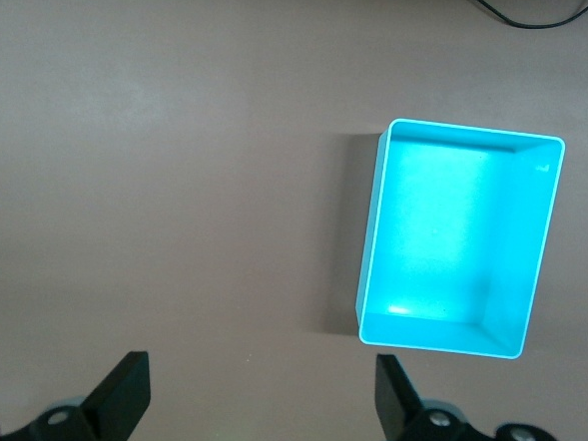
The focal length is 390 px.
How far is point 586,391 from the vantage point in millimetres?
677

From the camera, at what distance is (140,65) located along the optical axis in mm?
602

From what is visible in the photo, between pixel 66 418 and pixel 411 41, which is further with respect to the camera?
pixel 411 41

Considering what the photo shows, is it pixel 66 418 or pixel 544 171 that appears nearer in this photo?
pixel 66 418

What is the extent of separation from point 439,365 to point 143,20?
29.51 inches

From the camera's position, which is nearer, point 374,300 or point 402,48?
point 402,48

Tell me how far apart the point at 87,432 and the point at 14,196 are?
673 millimetres

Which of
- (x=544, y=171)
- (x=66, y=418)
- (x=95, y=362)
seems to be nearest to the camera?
(x=66, y=418)

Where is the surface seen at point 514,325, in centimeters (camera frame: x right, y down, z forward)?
(32.9, 15.7, 57.3)

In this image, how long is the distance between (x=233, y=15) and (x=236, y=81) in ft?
0.323

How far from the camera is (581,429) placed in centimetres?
68.7

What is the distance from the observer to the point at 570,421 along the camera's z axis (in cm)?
68.5

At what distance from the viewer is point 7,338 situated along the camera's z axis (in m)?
0.665

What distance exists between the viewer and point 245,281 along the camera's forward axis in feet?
2.135

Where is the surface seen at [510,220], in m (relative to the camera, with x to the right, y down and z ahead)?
(0.346, -0.001, 0.615)

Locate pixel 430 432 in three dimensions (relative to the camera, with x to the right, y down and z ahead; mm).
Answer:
(35, 55, 99)

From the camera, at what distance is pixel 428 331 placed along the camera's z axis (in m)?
0.609

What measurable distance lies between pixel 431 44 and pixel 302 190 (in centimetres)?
30.2

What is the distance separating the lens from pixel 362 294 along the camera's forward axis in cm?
58.1

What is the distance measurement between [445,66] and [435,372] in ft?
1.683

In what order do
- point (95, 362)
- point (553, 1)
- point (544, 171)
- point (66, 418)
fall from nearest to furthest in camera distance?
point (66, 418), point (544, 171), point (553, 1), point (95, 362)

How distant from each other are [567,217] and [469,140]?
0.221 m

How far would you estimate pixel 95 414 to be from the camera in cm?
11.2
